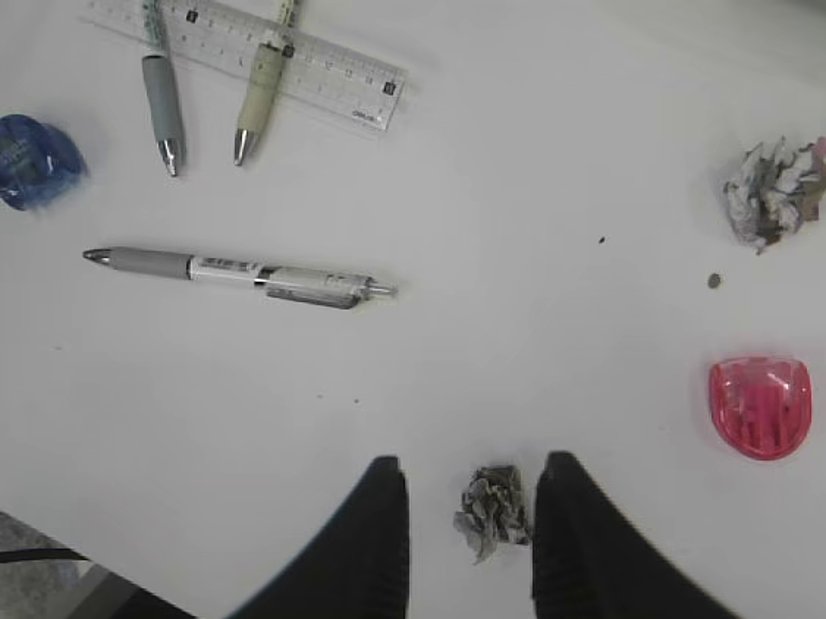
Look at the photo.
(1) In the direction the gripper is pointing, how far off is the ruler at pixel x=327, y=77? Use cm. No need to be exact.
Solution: about 25 cm
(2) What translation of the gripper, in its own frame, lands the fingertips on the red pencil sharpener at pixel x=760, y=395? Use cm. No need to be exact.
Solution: right 12 cm, down 7 cm, forward 15 cm
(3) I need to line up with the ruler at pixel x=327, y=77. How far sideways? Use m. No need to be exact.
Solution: left 0.06 m
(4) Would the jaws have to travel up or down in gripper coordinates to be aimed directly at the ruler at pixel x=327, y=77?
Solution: up
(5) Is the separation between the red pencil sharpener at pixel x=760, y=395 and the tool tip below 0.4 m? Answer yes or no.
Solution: yes
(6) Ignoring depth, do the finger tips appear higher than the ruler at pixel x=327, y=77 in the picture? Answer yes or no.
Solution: no
